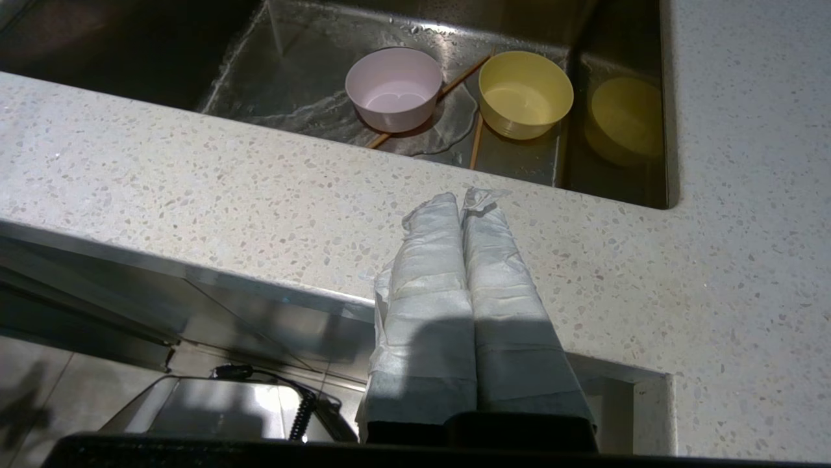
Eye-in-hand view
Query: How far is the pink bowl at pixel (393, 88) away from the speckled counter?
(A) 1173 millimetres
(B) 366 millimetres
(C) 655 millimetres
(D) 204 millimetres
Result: B
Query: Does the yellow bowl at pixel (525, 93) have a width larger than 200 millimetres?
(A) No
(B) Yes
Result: A
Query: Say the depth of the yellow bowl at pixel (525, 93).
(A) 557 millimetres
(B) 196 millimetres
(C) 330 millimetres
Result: A
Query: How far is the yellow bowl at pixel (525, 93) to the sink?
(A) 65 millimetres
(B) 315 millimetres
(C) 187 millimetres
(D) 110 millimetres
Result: B
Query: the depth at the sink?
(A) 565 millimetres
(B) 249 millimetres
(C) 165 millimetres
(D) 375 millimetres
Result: A
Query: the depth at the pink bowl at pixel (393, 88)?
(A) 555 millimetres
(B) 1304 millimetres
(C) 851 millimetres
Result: A
